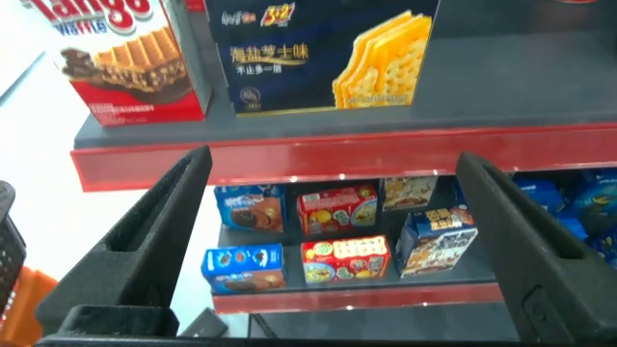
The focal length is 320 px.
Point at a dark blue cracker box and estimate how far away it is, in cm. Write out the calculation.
Location: (243, 268)
Endpoints: (201, 272), (282, 266)
Span in pixels = sqrt((282 - 201)**2 + (272 - 266)**2) = 81 px
Physical span ~ 12.6 cm
Depth = focal length * physical span / span in pixels = 320 * 12.6 / 81 = 49.8 cm
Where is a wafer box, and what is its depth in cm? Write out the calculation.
Location: (318, 54)
Endpoints: (220, 57), (422, 57)
Span in pixels = 422 - 220 = 202 px
Physical span ~ 14.6 cm
Depth = focal length * physical span / span in pixels = 320 * 14.6 / 202 = 23.1 cm
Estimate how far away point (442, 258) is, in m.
0.521
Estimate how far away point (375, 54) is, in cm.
22.7
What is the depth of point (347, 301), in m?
0.552
